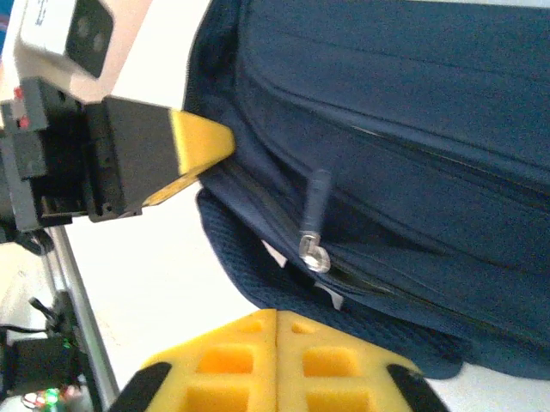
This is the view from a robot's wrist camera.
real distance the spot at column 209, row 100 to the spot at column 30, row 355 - 38 cm
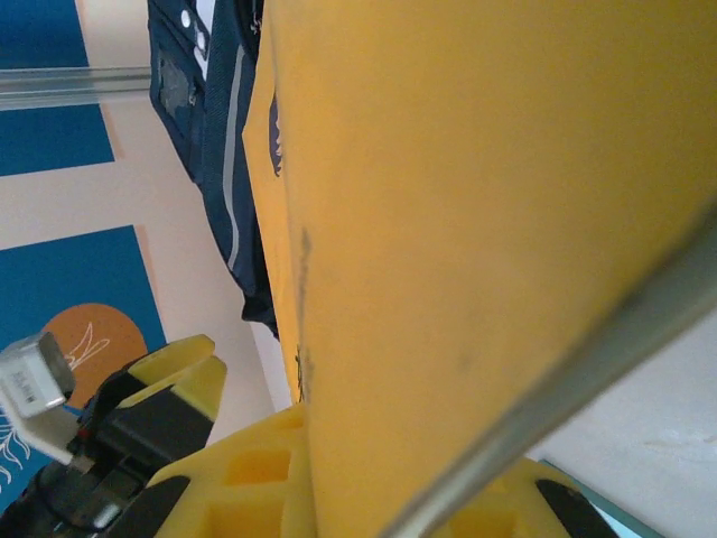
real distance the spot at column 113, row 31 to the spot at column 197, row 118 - 33 cm
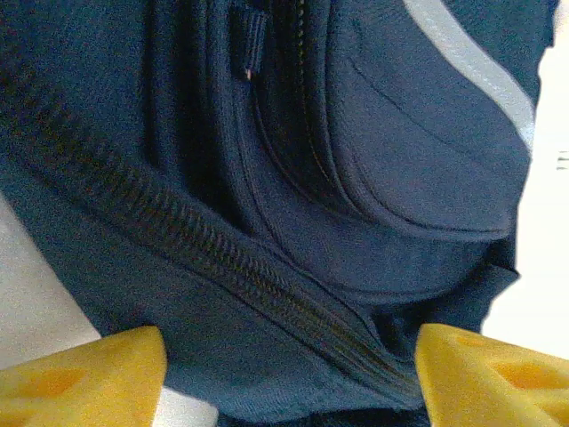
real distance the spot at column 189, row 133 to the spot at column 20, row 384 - 6 cm
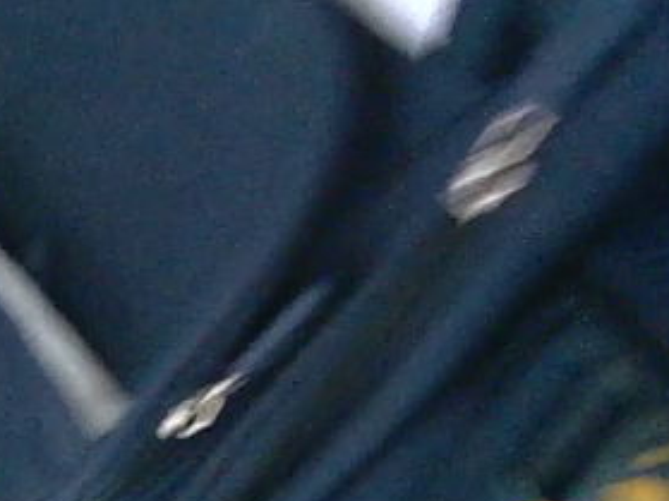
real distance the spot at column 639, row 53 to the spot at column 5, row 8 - 17 cm
